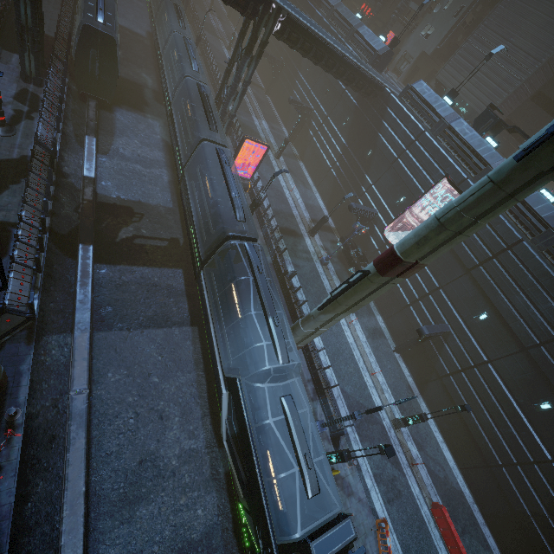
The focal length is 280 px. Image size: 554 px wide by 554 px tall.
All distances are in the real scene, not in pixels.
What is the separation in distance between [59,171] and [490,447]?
33295 mm

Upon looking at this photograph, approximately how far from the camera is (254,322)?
1414cm

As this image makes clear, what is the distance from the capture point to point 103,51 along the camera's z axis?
2014cm

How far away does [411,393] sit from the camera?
879 inches

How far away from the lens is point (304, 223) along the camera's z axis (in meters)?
28.2

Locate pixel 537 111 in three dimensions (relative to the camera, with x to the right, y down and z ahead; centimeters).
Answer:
(2668, -1700, 2841)

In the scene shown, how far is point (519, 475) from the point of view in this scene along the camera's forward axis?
17500 millimetres

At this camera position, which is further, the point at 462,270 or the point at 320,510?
the point at 462,270

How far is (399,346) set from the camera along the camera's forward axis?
24.1 m

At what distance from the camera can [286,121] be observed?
131 ft

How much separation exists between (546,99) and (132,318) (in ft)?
141

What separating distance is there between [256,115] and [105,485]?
131 ft

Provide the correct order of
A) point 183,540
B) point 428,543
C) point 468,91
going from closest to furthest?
1. point 183,540
2. point 428,543
3. point 468,91

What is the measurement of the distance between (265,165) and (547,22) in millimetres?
29272

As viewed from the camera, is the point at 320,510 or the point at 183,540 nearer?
the point at 320,510

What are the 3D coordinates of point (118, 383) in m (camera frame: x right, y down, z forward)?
(-7.62, 5.13, 13.30)

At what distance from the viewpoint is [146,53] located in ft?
109

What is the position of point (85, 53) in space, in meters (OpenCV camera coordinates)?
(-13.80, -16.11, 19.94)

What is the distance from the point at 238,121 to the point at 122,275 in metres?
25.6

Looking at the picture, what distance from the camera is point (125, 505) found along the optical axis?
11.2 metres

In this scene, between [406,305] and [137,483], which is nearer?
[137,483]

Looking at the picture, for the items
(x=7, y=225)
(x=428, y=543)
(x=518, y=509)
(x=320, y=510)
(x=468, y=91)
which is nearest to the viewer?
(x=320, y=510)

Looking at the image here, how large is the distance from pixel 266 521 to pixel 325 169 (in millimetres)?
32180
